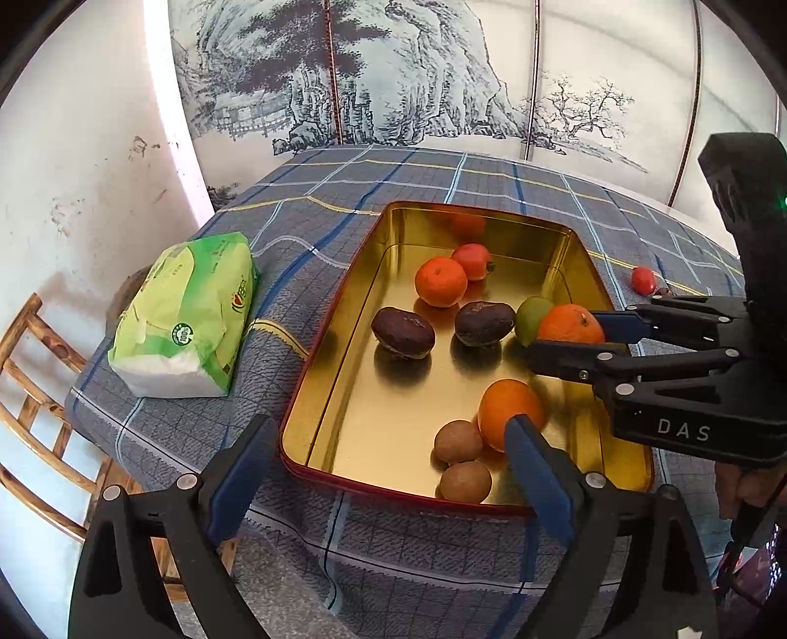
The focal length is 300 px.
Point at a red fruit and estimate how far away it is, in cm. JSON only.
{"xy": [473, 258], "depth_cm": 23.5}
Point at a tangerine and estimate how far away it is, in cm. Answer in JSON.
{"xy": [441, 280], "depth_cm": 21.3}
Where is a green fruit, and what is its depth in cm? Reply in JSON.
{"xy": [534, 307], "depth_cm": 18.6}
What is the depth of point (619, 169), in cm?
56.0
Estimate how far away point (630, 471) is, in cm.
10.8
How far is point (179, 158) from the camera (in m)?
0.689
